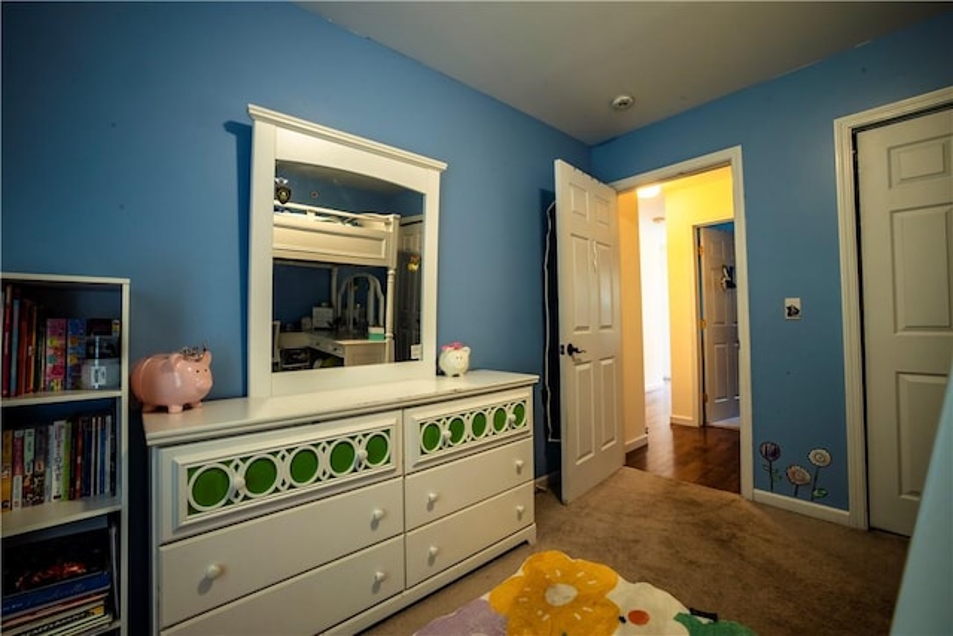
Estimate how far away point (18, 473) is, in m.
1.075
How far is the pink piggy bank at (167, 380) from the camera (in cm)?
124.3
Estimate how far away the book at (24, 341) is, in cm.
108.6
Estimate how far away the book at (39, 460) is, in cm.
110.4
